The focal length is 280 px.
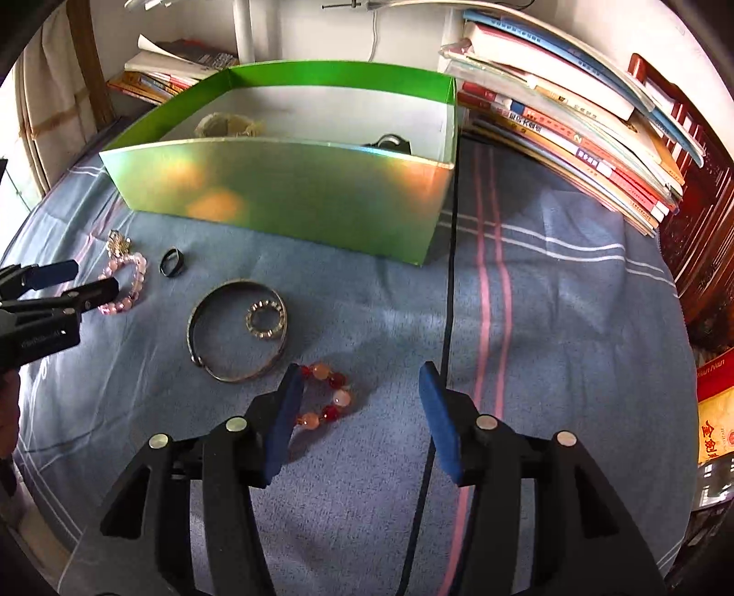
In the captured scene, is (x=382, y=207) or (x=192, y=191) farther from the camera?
(x=192, y=191)

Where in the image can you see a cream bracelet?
(230, 124)

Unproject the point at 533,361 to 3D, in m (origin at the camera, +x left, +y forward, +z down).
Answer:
(-0.098, 0.138, 0.037)

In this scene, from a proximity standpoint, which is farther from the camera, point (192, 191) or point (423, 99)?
point (423, 99)

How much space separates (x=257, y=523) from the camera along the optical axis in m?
0.091

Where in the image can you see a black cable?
(450, 298)

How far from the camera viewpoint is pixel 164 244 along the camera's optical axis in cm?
17.5

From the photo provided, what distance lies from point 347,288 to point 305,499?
11.3 cm

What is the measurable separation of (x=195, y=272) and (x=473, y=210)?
8.11 inches

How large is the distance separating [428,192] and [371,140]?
0.176 meters

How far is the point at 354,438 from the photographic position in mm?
118

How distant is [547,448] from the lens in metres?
0.063

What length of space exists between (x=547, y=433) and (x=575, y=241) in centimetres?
16.3

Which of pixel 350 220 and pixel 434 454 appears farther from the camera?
pixel 350 220

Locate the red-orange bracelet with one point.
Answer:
(340,398)

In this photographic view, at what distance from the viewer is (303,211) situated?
0.502ft

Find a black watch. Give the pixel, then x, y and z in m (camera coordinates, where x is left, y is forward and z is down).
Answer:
[390,141], at (-0.021, 0.194, -0.121)

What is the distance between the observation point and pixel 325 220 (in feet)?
0.509

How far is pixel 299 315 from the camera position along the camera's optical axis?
15.0 cm

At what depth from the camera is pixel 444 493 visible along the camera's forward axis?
0.104 metres

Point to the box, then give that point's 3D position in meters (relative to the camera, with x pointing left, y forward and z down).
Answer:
[285,197], at (0.043, 0.147, -0.056)

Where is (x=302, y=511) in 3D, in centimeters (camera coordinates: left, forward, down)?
(2.7, 9.8, 9.6)
